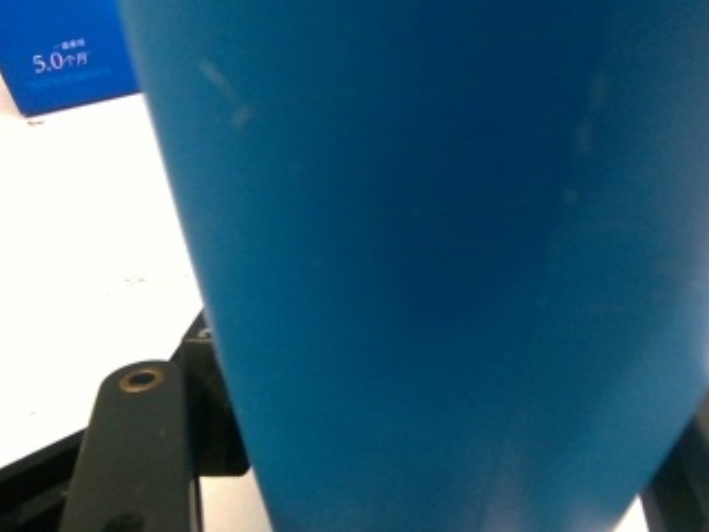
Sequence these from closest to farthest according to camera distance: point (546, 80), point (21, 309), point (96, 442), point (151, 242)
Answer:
point (546, 80)
point (96, 442)
point (21, 309)
point (151, 242)

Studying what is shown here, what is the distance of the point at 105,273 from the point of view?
0.195m

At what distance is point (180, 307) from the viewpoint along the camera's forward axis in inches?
7.14

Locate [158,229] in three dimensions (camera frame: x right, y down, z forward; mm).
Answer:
(-89, -17, 218)

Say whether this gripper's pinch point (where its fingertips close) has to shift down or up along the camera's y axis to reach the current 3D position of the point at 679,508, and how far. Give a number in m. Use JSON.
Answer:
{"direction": "down", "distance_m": 0.026}

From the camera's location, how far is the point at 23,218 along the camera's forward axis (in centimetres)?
22.6

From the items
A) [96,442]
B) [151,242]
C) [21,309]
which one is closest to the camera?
[96,442]

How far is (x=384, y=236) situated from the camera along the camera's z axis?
0.040 metres

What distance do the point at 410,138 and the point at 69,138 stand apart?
314mm

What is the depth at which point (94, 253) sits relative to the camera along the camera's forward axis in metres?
0.205

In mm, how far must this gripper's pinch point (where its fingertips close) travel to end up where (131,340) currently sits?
106

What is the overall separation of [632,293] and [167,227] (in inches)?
8.19

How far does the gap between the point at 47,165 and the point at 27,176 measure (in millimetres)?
12

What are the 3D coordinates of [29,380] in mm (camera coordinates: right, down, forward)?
(-107, 38, 157)

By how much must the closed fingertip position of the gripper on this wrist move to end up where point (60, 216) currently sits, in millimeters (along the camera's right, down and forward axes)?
(-148, -30, 114)

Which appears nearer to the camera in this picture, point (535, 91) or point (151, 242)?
point (535, 91)

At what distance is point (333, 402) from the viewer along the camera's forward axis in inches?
2.08

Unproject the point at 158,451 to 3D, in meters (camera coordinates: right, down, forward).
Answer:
(-0.025, 0.024, 0.062)

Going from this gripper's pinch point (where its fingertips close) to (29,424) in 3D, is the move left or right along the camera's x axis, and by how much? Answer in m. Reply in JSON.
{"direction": "left", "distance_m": 0.107}

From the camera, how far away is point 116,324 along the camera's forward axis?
0.175m

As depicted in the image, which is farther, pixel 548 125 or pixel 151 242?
pixel 151 242

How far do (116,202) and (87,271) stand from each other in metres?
0.051

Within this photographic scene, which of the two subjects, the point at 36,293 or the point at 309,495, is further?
the point at 36,293

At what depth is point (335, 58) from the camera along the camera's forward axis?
33 mm

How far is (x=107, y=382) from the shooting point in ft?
0.244

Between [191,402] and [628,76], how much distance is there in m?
0.069
